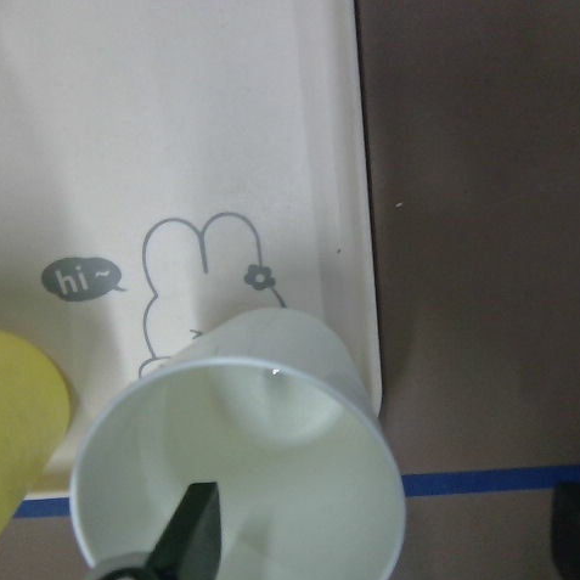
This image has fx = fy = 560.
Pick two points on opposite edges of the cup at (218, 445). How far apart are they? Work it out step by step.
True span ≈ 6.8 cm
Edge pixels: (83, 445), (387, 445)
Span in the image = 387 − 83 = 304 px
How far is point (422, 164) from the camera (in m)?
0.194
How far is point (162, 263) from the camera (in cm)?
19.9
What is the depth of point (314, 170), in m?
0.192
